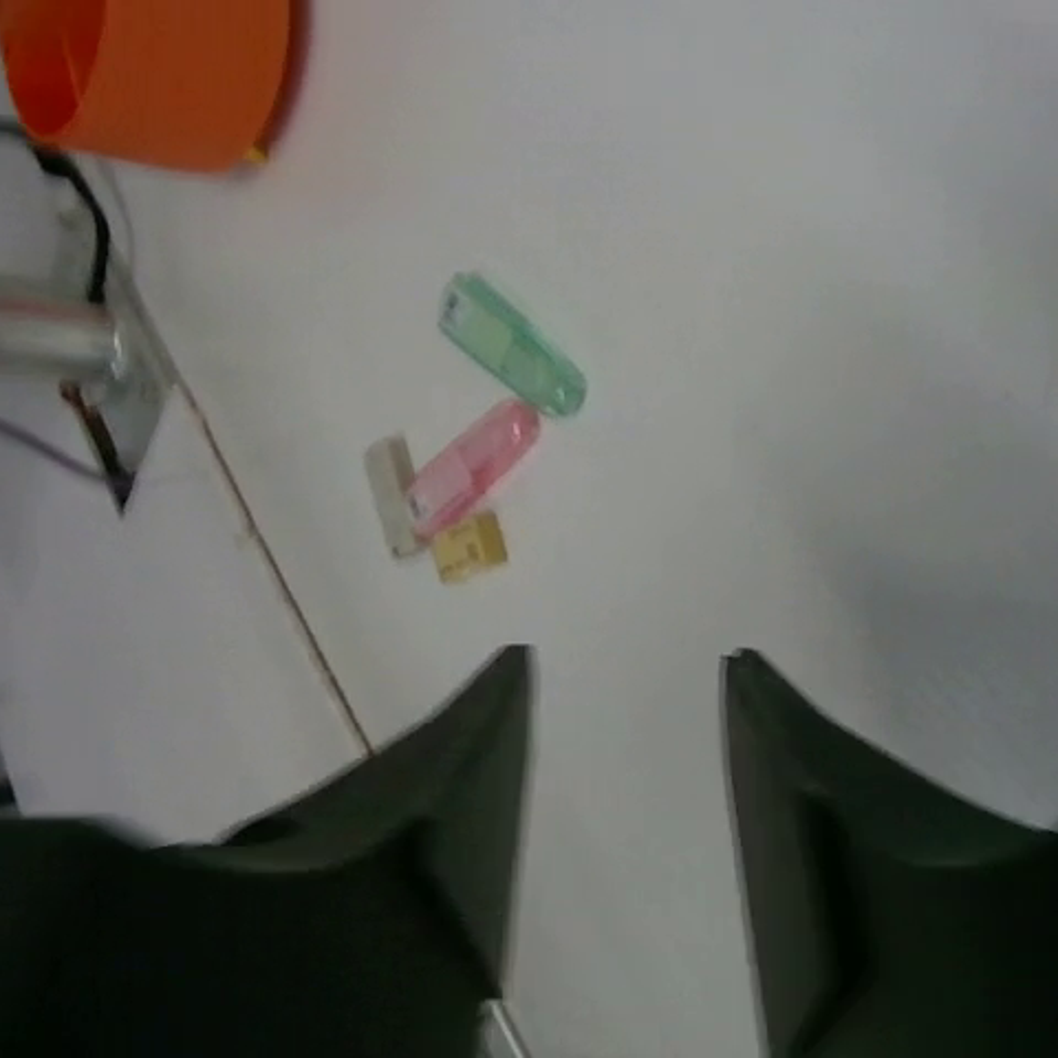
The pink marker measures 25 mm across.
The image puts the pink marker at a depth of 370 mm.
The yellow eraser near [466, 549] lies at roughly 368 mm from the camera.
